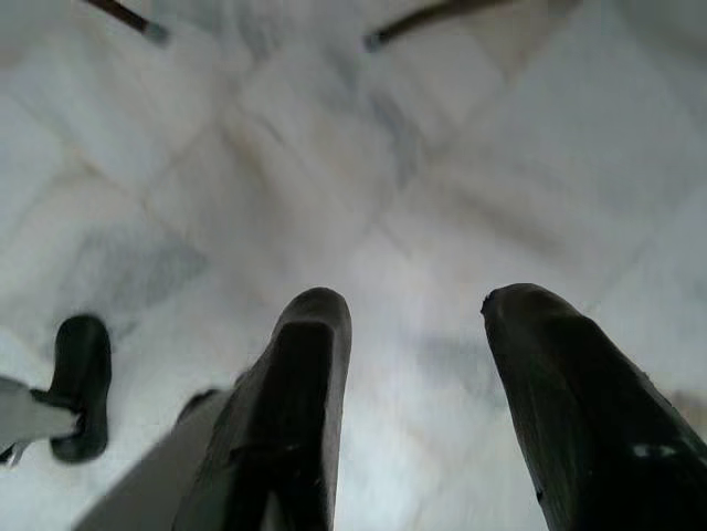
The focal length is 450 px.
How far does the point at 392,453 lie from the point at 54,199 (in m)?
0.62

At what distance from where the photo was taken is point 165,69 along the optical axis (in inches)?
26.23

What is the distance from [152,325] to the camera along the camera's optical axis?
64.5 cm

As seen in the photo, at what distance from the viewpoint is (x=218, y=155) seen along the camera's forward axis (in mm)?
665

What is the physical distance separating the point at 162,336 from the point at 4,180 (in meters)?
0.32

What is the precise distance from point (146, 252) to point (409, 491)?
520mm

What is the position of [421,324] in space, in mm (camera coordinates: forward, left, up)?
(670, -101, -84)

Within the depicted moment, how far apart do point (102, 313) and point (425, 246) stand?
483mm

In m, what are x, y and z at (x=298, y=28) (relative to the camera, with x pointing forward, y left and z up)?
(0.685, 0.086, 0.373)

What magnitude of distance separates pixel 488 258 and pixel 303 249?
28.2 cm

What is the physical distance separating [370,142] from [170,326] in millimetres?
403

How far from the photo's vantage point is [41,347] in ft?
2.08

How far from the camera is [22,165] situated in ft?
2.12

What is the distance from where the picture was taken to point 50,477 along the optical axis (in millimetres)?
627

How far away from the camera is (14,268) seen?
63.8 cm

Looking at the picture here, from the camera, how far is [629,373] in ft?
0.21

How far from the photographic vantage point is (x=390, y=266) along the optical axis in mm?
672

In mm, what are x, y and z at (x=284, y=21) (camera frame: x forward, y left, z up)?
(684, 108, 383)
